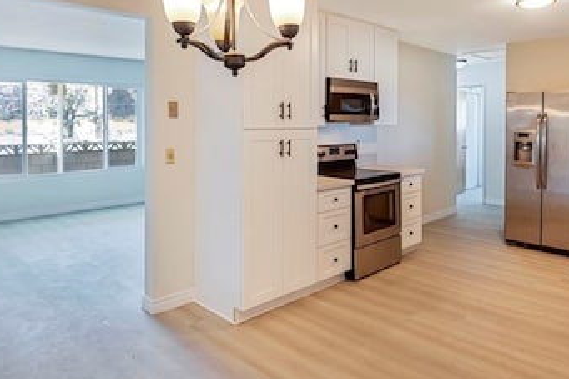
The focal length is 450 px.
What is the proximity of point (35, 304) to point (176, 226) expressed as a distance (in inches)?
49.9

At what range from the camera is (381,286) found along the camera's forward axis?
12.9ft

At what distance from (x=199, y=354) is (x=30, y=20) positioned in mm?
3956

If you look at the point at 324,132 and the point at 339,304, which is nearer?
the point at 339,304

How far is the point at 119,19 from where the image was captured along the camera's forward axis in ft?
15.1

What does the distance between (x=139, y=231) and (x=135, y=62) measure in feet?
10.9

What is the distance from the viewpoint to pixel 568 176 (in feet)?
15.0

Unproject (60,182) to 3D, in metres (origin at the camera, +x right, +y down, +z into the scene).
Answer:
(-3.44, -0.13, 7.11)

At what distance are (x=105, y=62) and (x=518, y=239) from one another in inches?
258

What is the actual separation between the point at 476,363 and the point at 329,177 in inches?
75.5

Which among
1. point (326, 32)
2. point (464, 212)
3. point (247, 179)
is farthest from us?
point (464, 212)

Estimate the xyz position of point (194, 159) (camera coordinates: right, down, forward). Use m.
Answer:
(-0.70, -0.25, 3.57)

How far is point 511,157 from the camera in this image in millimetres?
4911

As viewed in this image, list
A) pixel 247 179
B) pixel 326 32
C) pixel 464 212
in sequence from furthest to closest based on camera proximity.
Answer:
pixel 464 212 → pixel 326 32 → pixel 247 179

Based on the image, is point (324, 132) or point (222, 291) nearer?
point (222, 291)

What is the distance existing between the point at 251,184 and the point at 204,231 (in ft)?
2.02

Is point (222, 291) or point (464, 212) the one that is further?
point (464, 212)

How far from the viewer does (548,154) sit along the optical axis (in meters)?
4.63

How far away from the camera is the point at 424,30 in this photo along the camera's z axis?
500cm

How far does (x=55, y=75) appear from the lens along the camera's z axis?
6.89 meters

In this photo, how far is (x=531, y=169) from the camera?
479 cm

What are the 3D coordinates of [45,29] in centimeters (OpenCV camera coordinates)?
(-271, -184, 511)

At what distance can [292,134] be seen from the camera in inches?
136
